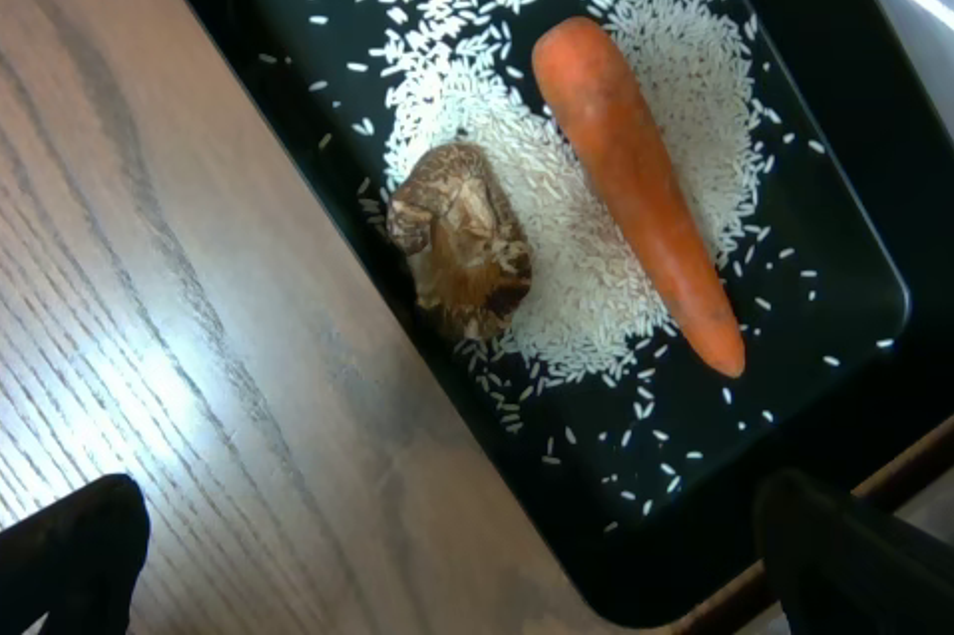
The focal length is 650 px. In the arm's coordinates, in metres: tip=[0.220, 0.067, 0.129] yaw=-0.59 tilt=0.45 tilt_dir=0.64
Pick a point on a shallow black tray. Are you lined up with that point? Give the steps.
Shallow black tray: at (923, 283)
Going straight down, the gripper lands at: (389, 356)
Error right in the picture ≈ 0.207 m
Error up in the picture ≈ 0.027 m
Picture right, in the arm's axes = (cos(yaw), sin(yaw)) = (cos(-0.59), sin(-0.59)) = (0.831, -0.556)
Picture up, in the arm's axes = (-sin(yaw), cos(yaw)) = (0.556, 0.831)
Move = error right × picture right + error up × picture up = 0.207 × (0.831, -0.556) + 0.027 × (0.556, 0.831) = (0.187, -0.093) m
New position = tip + move = (0.220, 0.067) + (0.187, -0.093) = (0.407, -0.026) m
Distance to move = √(0.187² + (-0.093)²) = 0.209 m
Lined up (within 0.02 m)? 0.209 ≥ 0.02, so no
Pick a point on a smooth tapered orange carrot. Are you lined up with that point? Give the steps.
Smooth tapered orange carrot: at (588, 80)
Going straight down, the gripper lands at: (389, 356)
Error right in the picture ≈ 0.062 m
Error up in the picture ≈ 0.094 m
Picture right, in the arm's axes = (cos(yaw), sin(yaw)) = (cos(-0.59), sin(-0.59)) = (0.831, -0.556)
Picture up, in the arm's axes = (-sin(yaw), cos(yaw)) = (0.556, 0.831)
Move = error right × picture right + error up × picture up = 0.062 × (0.831, -0.556) + 0.094 × (0.556, 0.831) = (0.104, 0.044) m
New position = tip + move = (0.220, 0.067) + (0.104, 0.044) = (0.324, 0.111) m
Distance to move = √(0.104² + 0.044²) = 0.113 m
Lined up (within 0.02 m)? 0.113 ≥ 0.02, so no
